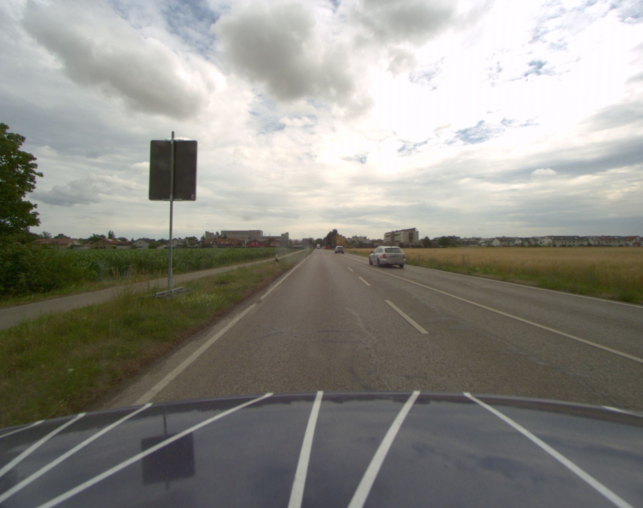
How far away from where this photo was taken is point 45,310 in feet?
26.0

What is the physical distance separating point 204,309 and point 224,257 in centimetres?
1978

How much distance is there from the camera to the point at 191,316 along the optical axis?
6.22 meters

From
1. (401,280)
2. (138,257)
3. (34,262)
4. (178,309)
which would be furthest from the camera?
(138,257)

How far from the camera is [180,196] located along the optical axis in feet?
24.0

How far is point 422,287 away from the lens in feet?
35.6

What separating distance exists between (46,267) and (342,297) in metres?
10.6

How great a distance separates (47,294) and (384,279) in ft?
43.5

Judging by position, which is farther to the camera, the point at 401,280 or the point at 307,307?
the point at 401,280

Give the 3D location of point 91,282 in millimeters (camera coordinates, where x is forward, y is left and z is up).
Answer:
(14581, 11777, -1417)

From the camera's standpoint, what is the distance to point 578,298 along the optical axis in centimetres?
872

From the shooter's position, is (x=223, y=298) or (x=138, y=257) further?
(x=138, y=257)

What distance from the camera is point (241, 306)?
8023 mm

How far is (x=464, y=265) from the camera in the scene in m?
15.9

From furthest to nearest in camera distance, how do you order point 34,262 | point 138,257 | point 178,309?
point 138,257 > point 34,262 > point 178,309

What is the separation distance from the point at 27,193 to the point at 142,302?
10.1 m

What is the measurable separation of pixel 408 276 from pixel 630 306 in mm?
8554

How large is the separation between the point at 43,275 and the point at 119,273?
5947 millimetres

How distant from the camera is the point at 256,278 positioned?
12614 mm

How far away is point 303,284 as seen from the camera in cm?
1245

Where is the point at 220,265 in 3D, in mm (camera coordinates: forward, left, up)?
(25488, 8991, -990)

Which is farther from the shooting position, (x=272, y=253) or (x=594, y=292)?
(x=272, y=253)

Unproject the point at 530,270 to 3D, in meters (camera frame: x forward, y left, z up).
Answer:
(12.52, -9.13, -0.72)
